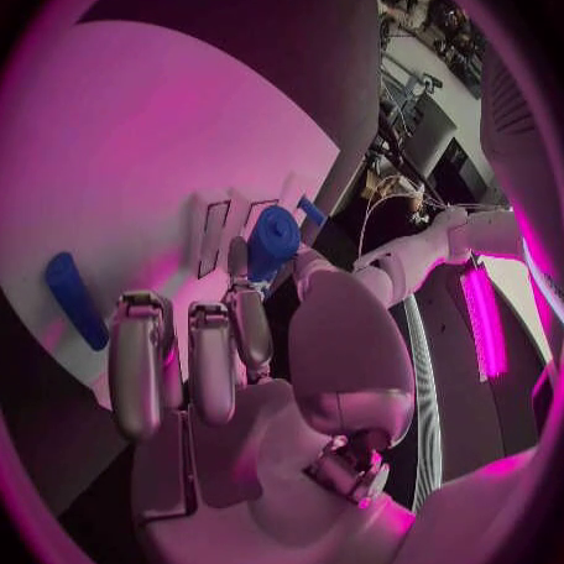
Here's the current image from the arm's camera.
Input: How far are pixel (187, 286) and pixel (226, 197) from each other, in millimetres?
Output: 75mm.
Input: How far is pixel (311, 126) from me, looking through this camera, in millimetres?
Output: 141mm.
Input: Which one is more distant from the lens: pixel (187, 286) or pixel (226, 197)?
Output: Pixel (187, 286).
